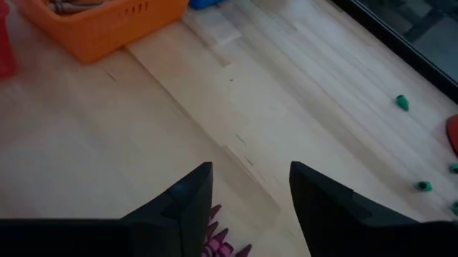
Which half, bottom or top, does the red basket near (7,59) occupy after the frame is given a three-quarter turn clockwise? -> bottom
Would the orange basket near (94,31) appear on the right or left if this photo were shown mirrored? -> right
